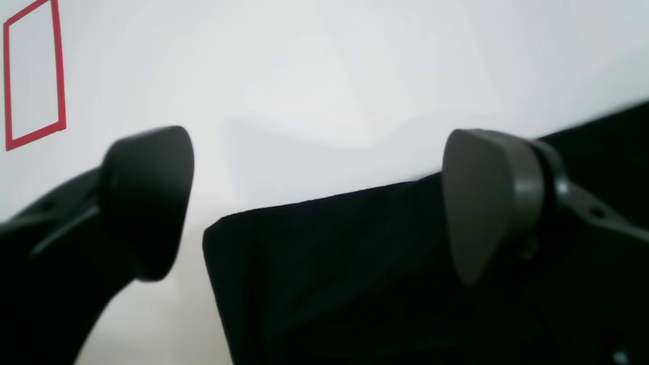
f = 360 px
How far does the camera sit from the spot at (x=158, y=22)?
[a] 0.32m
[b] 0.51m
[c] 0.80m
a
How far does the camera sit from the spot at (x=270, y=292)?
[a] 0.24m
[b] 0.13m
a
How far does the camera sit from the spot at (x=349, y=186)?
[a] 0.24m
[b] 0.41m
a
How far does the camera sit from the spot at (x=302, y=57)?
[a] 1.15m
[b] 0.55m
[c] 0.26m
c
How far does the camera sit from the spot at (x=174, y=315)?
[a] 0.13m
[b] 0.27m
b
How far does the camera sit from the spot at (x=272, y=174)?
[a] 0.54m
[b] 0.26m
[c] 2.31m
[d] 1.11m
b
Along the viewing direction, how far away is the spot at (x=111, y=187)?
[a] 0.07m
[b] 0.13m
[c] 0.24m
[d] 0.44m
a
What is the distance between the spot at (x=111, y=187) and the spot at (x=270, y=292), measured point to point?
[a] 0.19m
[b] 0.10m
a
